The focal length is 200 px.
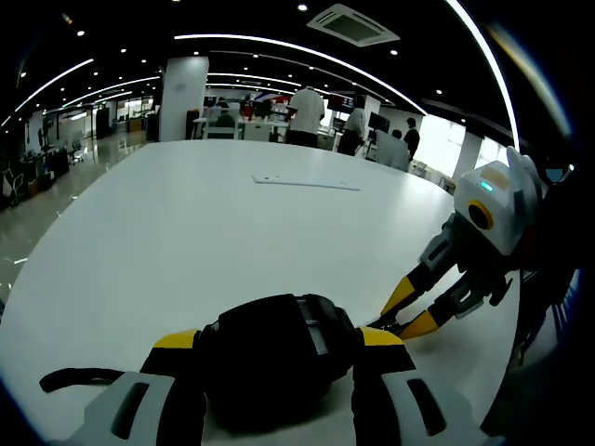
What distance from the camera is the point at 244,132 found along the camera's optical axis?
8.947 ft

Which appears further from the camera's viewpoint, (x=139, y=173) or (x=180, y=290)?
(x=139, y=173)

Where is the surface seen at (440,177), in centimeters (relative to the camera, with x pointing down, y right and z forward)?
(-160.2, 418.9, 407.1)

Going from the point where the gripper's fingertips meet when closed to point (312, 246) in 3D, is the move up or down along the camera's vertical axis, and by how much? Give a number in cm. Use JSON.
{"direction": "up", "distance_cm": 4.4}

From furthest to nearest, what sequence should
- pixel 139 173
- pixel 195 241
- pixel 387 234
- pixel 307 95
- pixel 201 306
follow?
pixel 307 95 > pixel 139 173 > pixel 387 234 > pixel 195 241 > pixel 201 306

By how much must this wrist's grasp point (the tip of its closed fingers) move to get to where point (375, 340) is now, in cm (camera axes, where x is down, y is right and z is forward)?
(-0.4, 4.2, -3.0)

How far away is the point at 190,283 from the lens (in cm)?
17.3

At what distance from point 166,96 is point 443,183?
24.478 ft

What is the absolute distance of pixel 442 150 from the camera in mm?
3989

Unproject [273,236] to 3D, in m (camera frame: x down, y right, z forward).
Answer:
(0.001, -0.019, 0.264)

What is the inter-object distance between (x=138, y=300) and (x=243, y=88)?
23.651 ft

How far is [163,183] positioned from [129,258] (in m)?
0.232

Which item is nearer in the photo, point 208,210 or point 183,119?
point 208,210

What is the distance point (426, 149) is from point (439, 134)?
2.313 ft

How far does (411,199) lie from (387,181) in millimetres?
167

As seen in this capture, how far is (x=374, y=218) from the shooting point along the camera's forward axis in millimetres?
383

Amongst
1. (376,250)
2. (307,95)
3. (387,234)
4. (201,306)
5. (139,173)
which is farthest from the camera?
(307,95)

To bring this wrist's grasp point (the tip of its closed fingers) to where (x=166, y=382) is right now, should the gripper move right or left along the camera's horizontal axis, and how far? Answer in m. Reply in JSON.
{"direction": "left", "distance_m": 0.050}

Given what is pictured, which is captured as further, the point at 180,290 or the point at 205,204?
the point at 205,204

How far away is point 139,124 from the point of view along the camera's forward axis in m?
3.652

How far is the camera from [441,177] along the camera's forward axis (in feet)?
12.972

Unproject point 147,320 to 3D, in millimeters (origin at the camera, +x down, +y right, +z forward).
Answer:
(73, -122, 128)

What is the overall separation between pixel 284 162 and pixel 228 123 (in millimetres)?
2383

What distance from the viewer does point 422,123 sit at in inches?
174.71

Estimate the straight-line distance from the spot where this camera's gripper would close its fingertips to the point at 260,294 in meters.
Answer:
0.074

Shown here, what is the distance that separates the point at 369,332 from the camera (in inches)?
3.69

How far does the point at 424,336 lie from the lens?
0.160 metres
